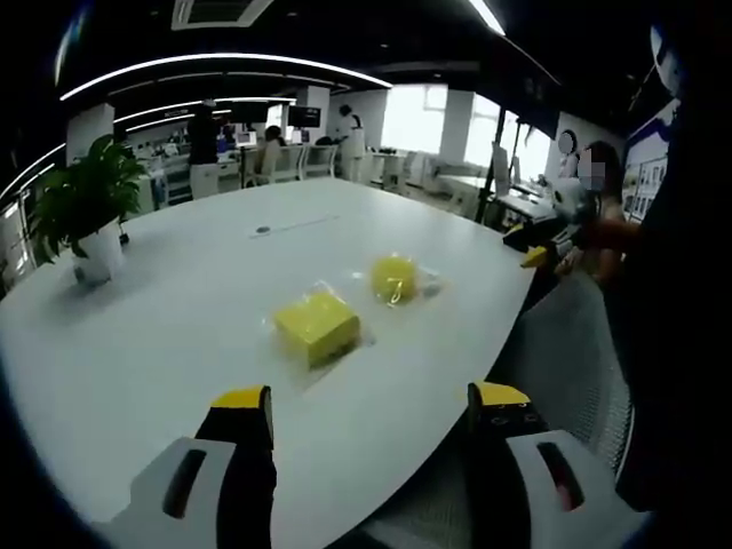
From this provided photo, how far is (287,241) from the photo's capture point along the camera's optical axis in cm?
54.9

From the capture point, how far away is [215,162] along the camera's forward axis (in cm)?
212.5

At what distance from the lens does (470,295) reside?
0.438 metres

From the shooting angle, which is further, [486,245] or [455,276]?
[486,245]

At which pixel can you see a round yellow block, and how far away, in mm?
[394, 278], 392 mm

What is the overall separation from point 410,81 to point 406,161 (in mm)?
2234

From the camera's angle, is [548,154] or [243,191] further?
[548,154]

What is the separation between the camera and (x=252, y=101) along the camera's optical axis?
2389 mm

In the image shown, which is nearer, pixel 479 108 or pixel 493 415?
pixel 493 415

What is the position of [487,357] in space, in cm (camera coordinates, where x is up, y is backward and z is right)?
(-11.9, -30.5, 17.0)

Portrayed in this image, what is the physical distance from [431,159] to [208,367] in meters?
5.383

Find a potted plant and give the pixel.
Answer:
(89, 211)

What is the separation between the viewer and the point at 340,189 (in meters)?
1.072

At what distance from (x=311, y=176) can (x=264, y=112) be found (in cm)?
124.5

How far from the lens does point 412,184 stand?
16.800 ft

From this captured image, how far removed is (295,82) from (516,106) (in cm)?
665.5

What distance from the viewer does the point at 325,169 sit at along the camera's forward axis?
10.394 ft

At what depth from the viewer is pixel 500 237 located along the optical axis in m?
0.774

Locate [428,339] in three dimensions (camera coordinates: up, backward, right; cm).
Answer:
(-9.2, -33.1, 8.3)

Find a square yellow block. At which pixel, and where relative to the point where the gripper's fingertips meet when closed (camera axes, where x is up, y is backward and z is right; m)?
[316, 325], offset (-0.009, -0.151, -0.060)
